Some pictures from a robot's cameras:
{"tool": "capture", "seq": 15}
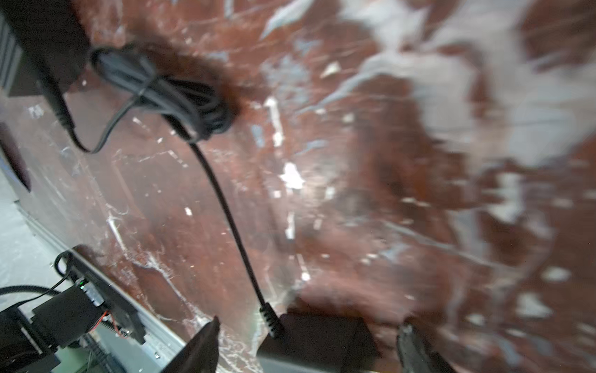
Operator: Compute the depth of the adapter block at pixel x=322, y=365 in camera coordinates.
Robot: 9.2 centimeters
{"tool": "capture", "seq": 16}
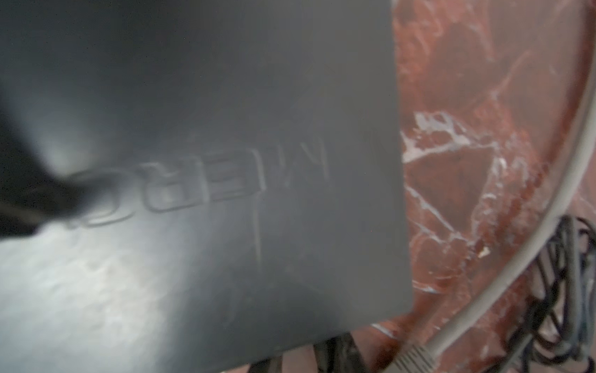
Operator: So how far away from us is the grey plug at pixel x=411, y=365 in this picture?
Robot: 10.0 centimeters
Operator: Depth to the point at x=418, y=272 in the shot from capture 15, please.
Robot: 7.9 centimeters
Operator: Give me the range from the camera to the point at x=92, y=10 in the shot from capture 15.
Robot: 12.1 centimeters
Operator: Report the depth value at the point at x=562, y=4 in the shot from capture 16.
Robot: 10.7 centimeters
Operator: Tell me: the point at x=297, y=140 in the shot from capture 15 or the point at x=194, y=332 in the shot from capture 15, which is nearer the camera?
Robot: the point at x=297, y=140 in the shot from capture 15
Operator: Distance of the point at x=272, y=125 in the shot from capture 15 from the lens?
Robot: 8.9 centimeters
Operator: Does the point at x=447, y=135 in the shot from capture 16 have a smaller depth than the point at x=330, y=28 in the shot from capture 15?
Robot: no
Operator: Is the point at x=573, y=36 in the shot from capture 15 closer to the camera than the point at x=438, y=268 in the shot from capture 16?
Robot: yes
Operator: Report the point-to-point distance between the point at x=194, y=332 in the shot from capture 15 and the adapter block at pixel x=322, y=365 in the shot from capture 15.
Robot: 18.1 centimeters
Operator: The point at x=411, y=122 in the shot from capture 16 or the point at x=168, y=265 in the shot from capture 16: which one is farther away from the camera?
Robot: the point at x=411, y=122 in the shot from capture 16
